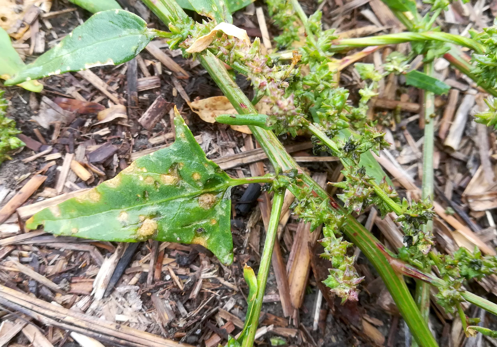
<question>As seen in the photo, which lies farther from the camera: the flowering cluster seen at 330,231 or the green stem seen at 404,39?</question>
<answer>The green stem is more distant.</answer>
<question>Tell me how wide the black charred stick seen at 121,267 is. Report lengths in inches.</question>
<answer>Something like 0.1 in.</answer>
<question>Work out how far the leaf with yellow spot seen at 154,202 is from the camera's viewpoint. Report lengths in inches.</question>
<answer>The leaf with yellow spot seen at 154,202 sits about 3.9 in away.</answer>
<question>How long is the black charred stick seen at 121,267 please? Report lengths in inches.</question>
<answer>Around 0.7 in, longest side.</answer>
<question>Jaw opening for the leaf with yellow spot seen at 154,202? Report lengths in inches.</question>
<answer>Around 1.4 in across.</answer>
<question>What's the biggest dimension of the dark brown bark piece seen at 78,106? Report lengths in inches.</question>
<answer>Probably 0.7 in.</answer>
